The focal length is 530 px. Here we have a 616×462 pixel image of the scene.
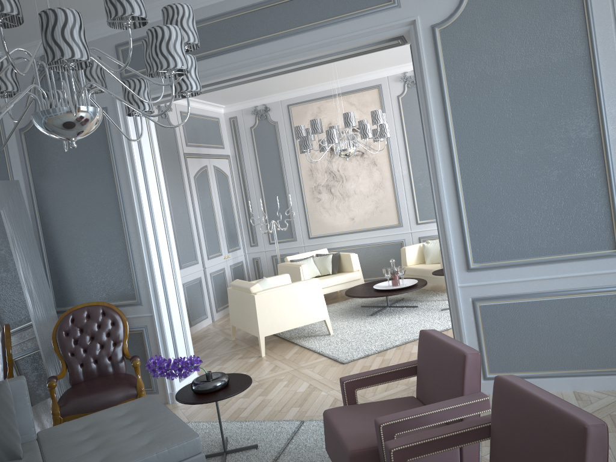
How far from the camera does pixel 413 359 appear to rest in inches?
157

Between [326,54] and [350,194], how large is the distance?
3.79m

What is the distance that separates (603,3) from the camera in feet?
9.15

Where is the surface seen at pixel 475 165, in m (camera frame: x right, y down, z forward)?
(0.96, -0.32, 3.06)

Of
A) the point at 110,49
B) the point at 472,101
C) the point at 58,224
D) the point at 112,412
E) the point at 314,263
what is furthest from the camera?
the point at 314,263

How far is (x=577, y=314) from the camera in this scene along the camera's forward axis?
297 centimetres

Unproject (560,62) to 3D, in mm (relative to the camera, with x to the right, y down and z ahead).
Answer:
(1364, -860, 2876)

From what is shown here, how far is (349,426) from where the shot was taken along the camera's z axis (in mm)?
2203

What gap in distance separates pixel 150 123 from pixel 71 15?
2.63 meters

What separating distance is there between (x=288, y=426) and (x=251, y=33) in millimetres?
2438

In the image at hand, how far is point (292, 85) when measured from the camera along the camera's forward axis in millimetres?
6759

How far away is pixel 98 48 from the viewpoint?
3777 mm

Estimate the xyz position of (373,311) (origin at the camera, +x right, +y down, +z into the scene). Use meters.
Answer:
(0.69, 0.95, 5.66)

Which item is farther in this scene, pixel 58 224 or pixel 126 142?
pixel 58 224

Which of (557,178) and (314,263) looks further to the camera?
(314,263)

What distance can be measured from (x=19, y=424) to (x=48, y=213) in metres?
1.90

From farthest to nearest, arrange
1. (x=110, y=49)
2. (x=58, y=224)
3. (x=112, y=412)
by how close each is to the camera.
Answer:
(x=58, y=224), (x=110, y=49), (x=112, y=412)

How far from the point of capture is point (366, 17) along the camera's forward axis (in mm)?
3181

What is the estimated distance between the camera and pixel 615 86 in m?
2.81

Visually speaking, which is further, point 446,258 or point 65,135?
point 446,258

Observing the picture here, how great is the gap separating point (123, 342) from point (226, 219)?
3511 mm

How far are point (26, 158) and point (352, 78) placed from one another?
412 centimetres

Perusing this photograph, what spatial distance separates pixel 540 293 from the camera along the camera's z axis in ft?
9.92
